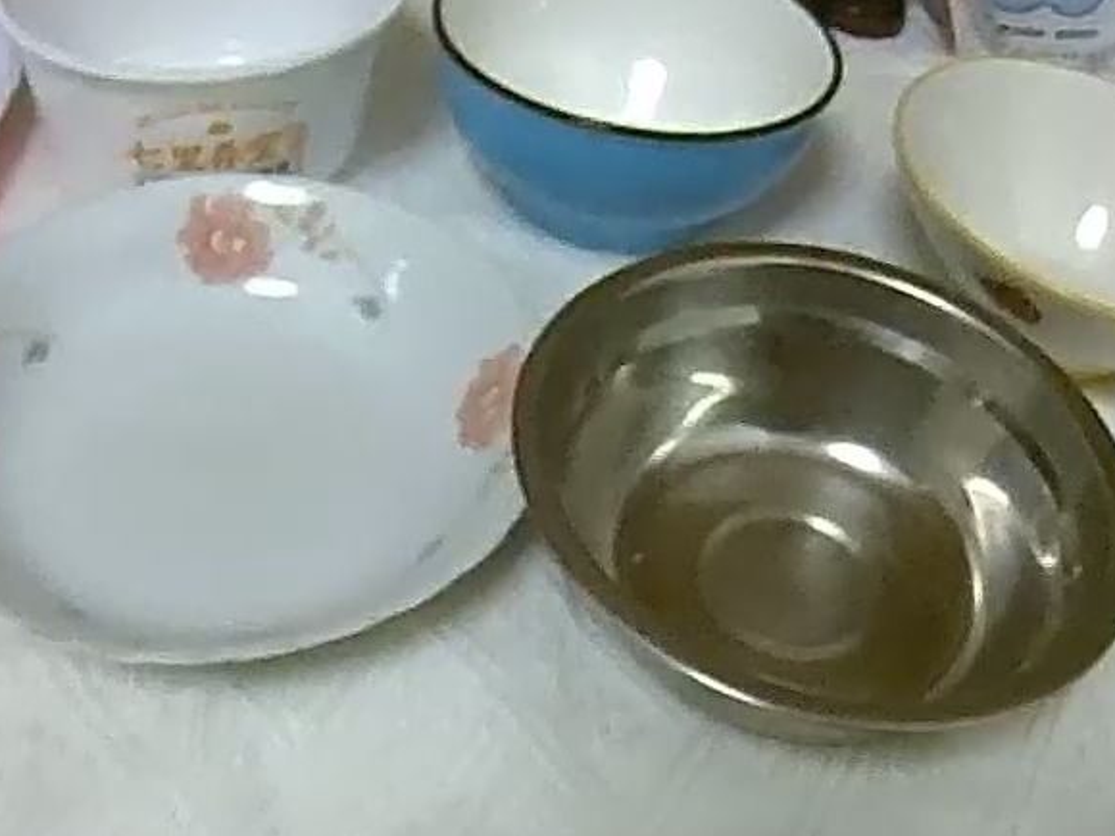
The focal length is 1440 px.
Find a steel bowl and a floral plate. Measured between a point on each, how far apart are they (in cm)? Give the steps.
Steel bowl: pixel (829, 494), depth ≈ 42.4 cm
Floral plate: pixel (204, 418), depth ≈ 40.6 cm
Gap in the image plane ≈ 18.5 cm
Depth gap = 42.4 − 40.6 = 1.8 cm
Total distance = √(gap in the image plane² + depth gap²) = √(18.5² + 1.8²) = 18.6 cm
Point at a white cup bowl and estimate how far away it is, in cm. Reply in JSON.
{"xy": [204, 24], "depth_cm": 51.6}
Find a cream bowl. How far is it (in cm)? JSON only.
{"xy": [1098, 216], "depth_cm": 51.5}
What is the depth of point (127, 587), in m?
0.367
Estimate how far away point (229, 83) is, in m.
0.412
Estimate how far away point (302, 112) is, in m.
0.443
